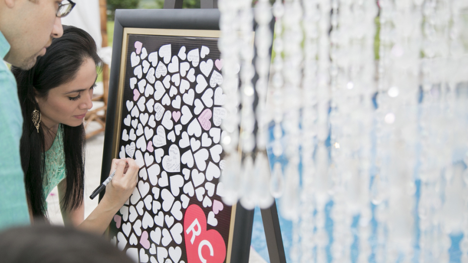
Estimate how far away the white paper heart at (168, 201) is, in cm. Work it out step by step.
Opposite edges: (165, 188), (167, 211)
Real size: about 7.2 cm
Size in the image = sqrt((167 - 165)^2 + (211 - 188)^2) = 23 px
Focal length: about 380 px
Distance = focal length * real size / size in the image = 380 * 7.2 / 23 = 119.0 cm
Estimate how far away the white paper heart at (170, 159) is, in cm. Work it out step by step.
Opposite edges: (172, 144), (172, 172)
Real size: about 8.8 cm
Size in the image = 172 - 144 = 28 px
Distance = focal length * real size / size in the image = 380 * 8.8 / 28 = 119.4 cm
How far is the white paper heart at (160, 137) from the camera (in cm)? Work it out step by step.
Opposite edges: (159, 125), (159, 147)
Real size: about 6.9 cm
Size in the image = 147 - 125 = 22 px
Distance = focal length * real size / size in the image = 380 * 6.9 / 22 = 119.2 cm
